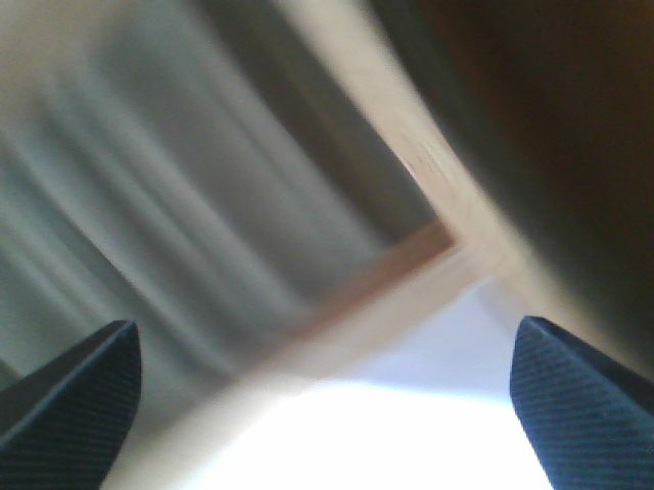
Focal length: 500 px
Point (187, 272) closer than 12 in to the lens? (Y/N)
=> N
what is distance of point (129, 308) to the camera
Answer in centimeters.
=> 72.3
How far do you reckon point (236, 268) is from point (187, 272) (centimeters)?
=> 7.4
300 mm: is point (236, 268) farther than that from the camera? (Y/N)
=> Y
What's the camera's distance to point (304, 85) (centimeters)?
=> 63.7
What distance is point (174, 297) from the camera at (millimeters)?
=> 757
